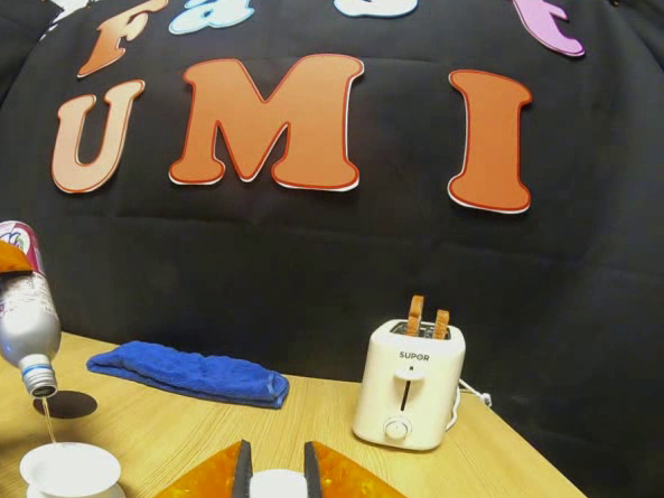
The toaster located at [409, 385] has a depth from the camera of 14.9 inches.
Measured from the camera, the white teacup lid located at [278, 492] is 3.8 inches away.
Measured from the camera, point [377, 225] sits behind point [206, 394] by 4.1 inches.
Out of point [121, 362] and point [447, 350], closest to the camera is point [447, 350].
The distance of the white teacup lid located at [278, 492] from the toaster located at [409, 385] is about 12.3 inches.
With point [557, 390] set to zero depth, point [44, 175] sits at 7.7 inches.
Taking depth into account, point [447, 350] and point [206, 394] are 14.4 inches apart.
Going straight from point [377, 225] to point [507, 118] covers 12.8 inches.
